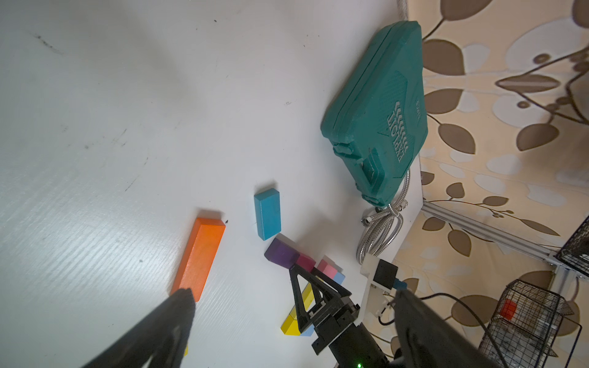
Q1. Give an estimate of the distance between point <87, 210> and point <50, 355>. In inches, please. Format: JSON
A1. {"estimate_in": 4.8}

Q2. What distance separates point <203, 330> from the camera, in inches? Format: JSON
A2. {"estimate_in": 10.6}

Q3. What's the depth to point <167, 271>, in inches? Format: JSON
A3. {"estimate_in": 8.3}

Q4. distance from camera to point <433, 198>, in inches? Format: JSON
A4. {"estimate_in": 32.1}

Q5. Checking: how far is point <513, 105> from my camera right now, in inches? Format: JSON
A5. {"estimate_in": 15.2}

